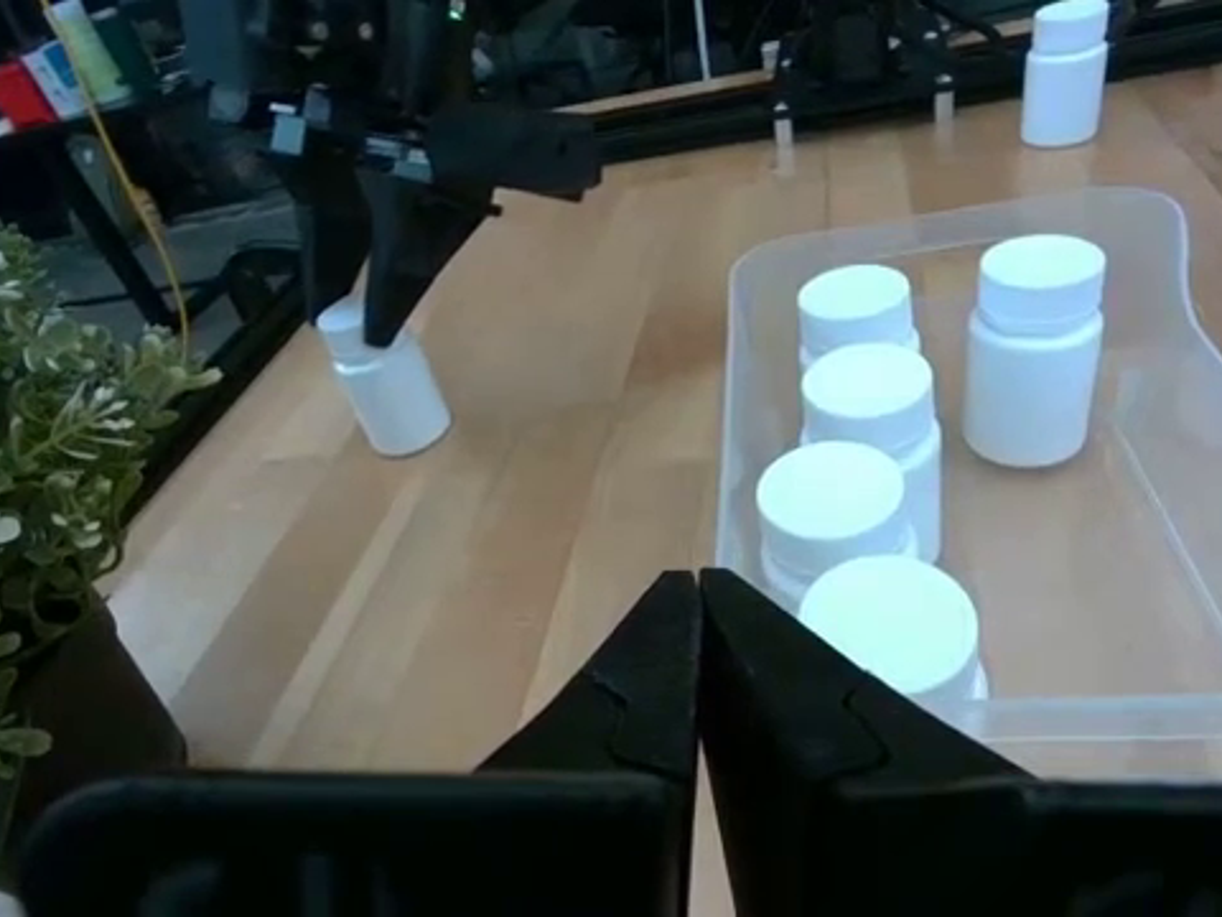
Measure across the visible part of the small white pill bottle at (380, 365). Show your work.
Real size ≈ 7.5 cm
Edges: (346, 298), (422, 448)
Size in pixels = √((422 − 346)² + (448 − 298)²) = 168 px
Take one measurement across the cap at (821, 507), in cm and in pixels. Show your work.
Real size ≈ 3.4 cm
Edges: (762, 518), (903, 494)
Size in pixels = √((903 − 762)² + (518 − 494)²) = 143 px
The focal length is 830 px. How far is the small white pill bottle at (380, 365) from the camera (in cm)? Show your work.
Depth = focal length × real size ÷ size in pixels = 830 × 7.5 ÷ 168 = 37.1 cm
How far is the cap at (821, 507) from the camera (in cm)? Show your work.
Depth = focal length × real size ÷ size in pixels = 830 × 3.4 ÷ 143 = 19.7 cm
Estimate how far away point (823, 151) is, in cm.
56.6
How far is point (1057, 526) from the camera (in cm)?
27.3
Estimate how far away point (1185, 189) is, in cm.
41.5
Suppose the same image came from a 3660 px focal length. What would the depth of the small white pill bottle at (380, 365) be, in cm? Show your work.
Depth = focal length × real size ÷ size in pixels = 3660 × 7.5 ÷ 168 = 163.4 cm
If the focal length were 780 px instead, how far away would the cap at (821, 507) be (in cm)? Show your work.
Depth = focal length × real size ÷ size in pixels = 780 × 3.4 ÷ 143 = 18.5 cm
